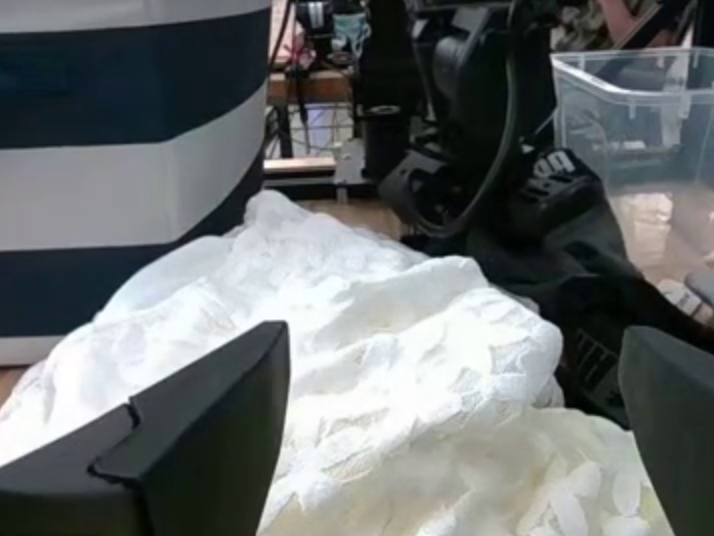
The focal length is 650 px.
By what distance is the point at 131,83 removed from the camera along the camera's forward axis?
14.93 inches

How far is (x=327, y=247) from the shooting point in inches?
14.21

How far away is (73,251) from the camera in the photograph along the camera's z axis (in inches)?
17.24

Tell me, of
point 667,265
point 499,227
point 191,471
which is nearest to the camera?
point 191,471

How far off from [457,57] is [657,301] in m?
0.205

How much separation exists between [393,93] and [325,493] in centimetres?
55.9

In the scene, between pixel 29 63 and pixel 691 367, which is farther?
pixel 29 63

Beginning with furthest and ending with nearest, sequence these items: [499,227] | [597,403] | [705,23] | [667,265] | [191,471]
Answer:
1. [705,23]
2. [667,265]
3. [499,227]
4. [597,403]
5. [191,471]

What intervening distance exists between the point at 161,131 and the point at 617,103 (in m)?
0.342

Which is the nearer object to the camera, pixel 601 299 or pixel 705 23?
pixel 601 299

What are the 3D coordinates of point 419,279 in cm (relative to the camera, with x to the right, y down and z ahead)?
(2.9, 0.5, 29.7)

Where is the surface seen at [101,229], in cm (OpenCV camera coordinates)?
(-16.4, -2.5, 43.0)

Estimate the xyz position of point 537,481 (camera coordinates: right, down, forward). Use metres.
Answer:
(0.067, 0.079, 0.236)

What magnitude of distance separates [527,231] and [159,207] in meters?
0.237

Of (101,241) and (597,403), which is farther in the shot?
(101,241)

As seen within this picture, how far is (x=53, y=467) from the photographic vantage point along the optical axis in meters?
0.064

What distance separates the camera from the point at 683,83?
709 millimetres

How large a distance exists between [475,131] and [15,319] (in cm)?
34.1

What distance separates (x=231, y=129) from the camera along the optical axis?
531 mm

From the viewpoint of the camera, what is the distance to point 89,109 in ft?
1.266

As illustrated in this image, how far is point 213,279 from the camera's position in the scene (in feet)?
1.174

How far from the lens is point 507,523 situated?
22.7 centimetres
